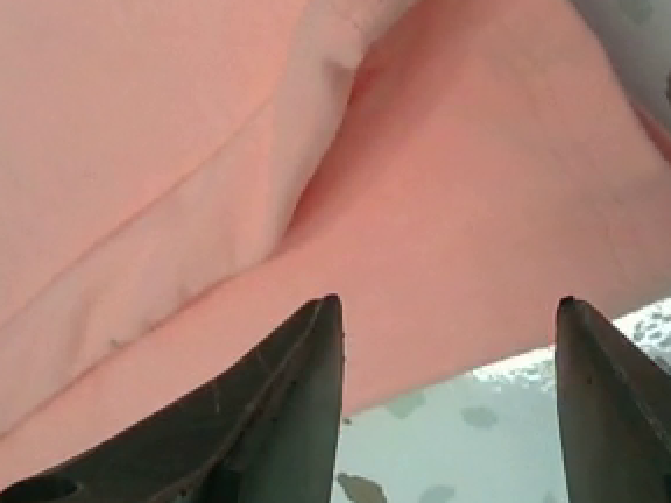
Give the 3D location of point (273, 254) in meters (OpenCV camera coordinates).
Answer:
(-0.018, 0.001, 0.288)

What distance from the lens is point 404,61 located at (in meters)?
0.217

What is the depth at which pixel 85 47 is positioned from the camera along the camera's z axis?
1.029ft

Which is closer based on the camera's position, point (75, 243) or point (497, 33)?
point (497, 33)

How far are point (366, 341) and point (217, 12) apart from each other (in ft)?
0.345

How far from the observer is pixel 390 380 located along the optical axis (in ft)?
0.898

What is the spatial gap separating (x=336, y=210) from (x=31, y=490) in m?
0.192

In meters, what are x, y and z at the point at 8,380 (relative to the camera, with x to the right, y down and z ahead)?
(-0.143, 0.056, 0.427)

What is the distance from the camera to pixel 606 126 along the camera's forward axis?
18.7 centimetres

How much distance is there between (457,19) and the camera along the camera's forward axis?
0.199 meters

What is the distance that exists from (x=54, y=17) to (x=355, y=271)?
0.458 ft

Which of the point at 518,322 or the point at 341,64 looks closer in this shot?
the point at 341,64

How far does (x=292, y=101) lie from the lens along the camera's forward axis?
200mm

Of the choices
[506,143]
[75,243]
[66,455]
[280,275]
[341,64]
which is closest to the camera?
[341,64]

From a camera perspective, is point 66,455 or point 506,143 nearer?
point 506,143

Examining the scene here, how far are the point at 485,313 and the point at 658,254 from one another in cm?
5.8

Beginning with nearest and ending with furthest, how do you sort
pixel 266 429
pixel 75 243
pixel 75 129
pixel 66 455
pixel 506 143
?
pixel 266 429, pixel 506 143, pixel 75 129, pixel 75 243, pixel 66 455

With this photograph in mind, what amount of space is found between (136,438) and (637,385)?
0.176 ft

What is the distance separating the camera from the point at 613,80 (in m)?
0.181

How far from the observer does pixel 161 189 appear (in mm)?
313

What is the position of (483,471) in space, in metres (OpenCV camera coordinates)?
(0.043, 0.064, 0.265)

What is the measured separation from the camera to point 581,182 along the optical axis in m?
0.200

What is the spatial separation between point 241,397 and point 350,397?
0.614ft
